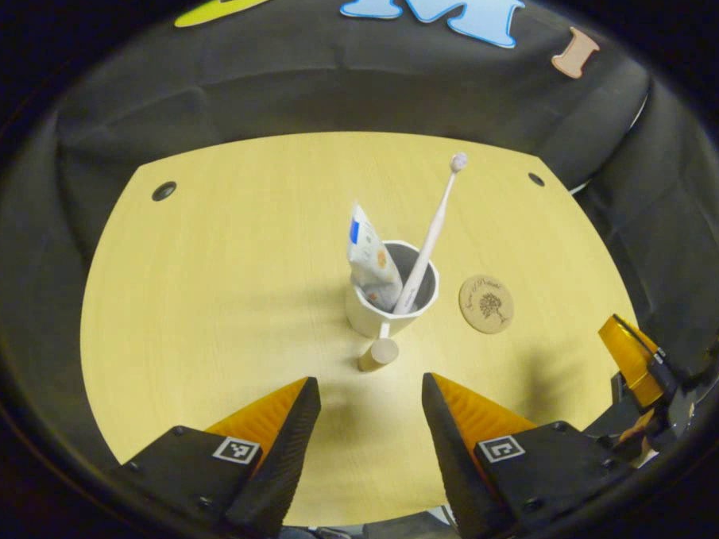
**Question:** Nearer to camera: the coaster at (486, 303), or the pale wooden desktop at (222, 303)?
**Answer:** The pale wooden desktop.

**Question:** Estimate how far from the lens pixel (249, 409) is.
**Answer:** ~0.098 metres.

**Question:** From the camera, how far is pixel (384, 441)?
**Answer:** ~0.205 metres.

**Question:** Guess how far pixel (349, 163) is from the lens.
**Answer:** ~0.391 metres.

